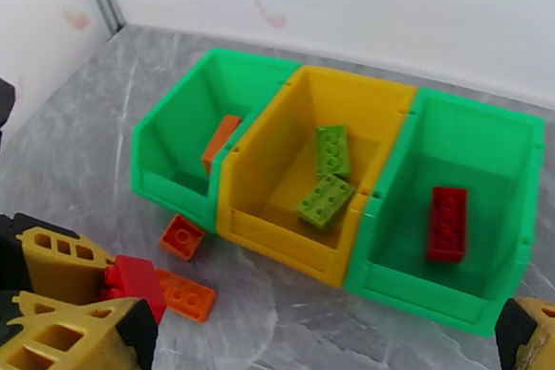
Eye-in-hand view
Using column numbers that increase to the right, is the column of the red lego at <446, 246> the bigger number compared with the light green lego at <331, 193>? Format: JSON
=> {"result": "yes"}
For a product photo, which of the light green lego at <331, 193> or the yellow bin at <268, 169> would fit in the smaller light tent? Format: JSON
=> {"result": "the light green lego"}
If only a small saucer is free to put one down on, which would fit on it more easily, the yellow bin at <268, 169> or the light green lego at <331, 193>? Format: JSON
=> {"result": "the light green lego"}
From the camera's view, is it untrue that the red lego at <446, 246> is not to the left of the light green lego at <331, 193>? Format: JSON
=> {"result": "no"}
